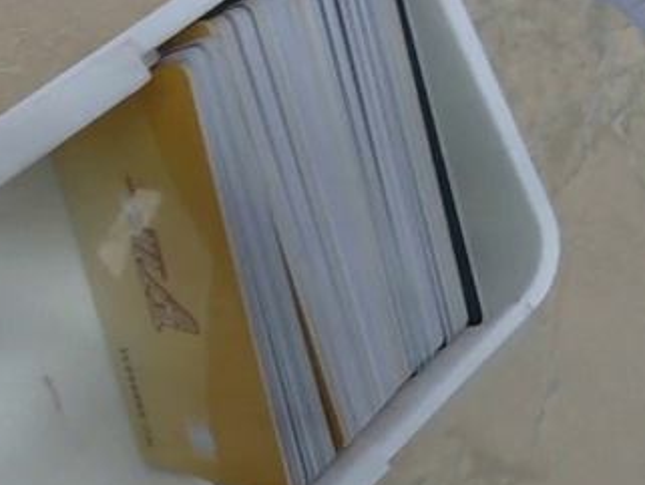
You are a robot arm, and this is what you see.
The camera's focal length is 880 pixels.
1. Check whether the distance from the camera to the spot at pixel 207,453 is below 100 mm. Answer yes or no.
No
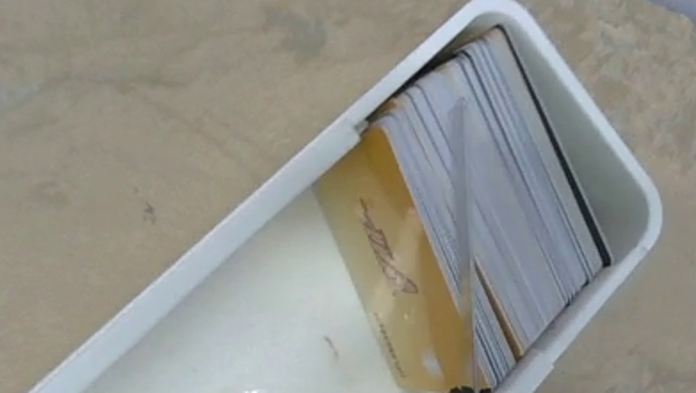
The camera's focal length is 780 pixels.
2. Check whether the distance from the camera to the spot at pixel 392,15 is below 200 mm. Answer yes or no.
No
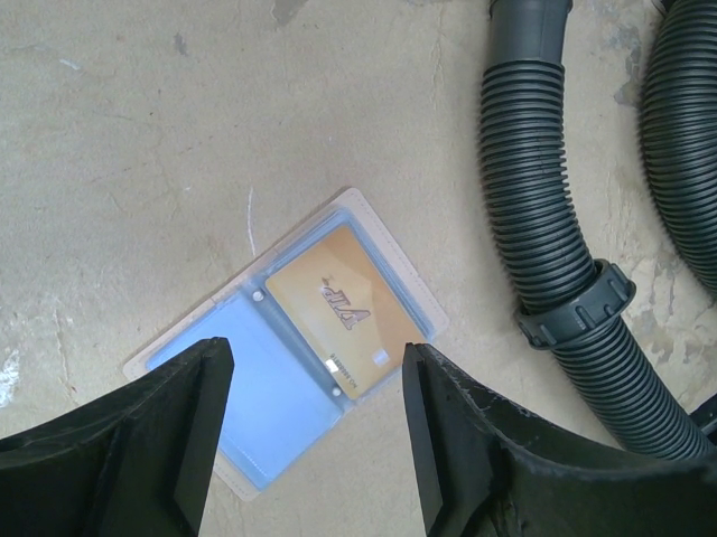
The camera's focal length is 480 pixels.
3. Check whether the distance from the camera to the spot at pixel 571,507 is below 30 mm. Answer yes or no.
No
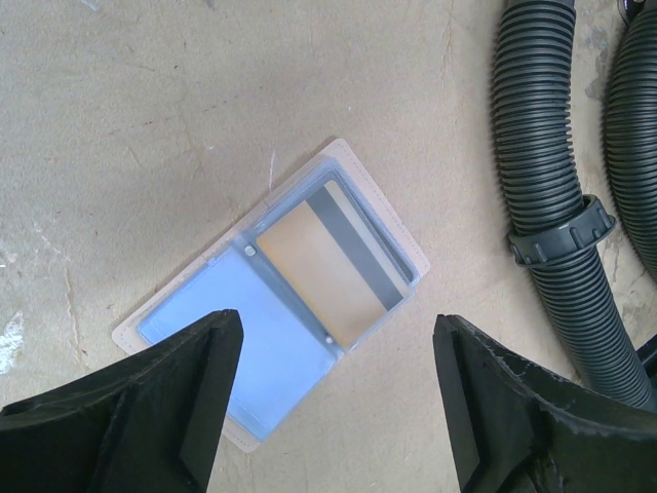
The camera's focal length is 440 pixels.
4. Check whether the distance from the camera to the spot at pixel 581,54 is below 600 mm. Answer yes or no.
Yes
